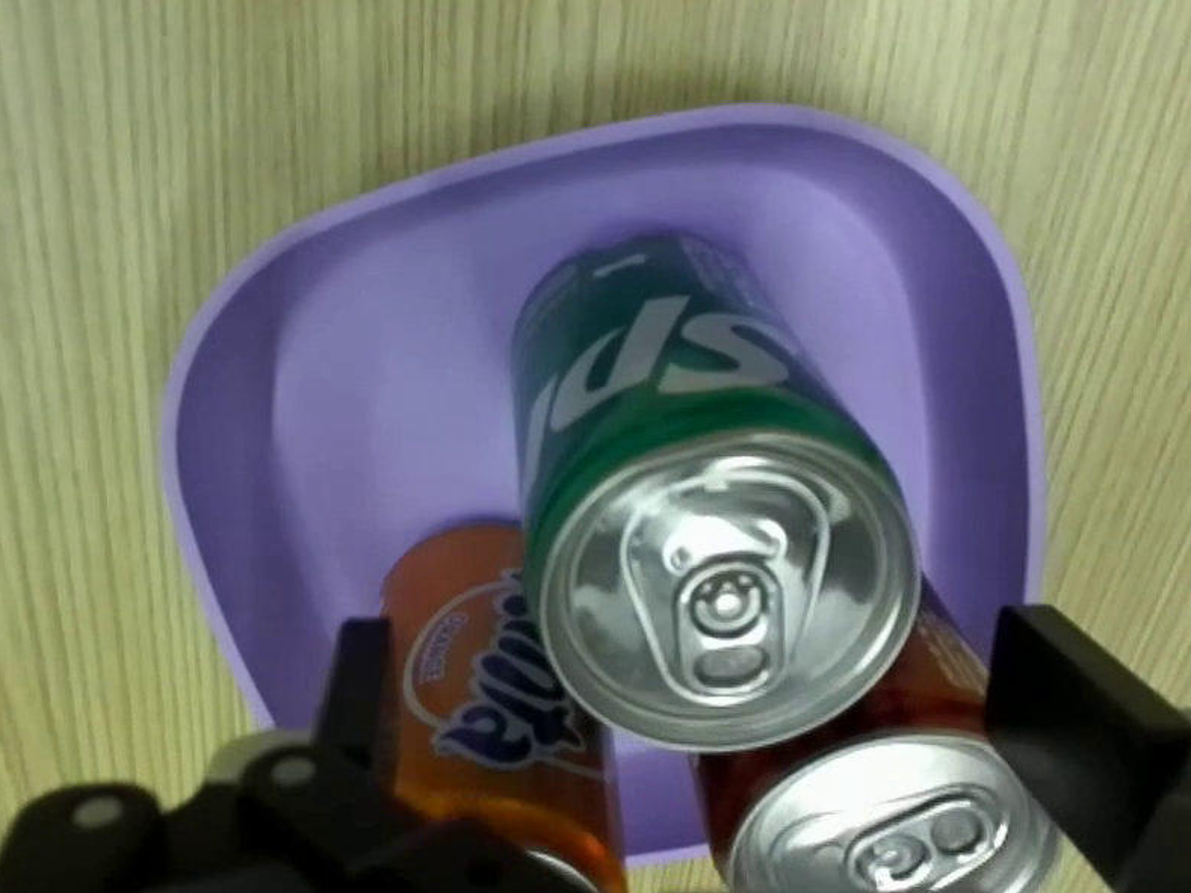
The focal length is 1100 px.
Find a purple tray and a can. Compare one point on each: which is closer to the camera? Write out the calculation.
Purple tray: pixel (337, 432), depth ≈ 26.2 cm
Can: pixel (721, 576), depth ≈ 15.3 cm
Comparison: 15.3 < 26.2
Closer: can
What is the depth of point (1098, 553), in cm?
27.7
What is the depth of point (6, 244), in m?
0.243
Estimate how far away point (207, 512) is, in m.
0.248
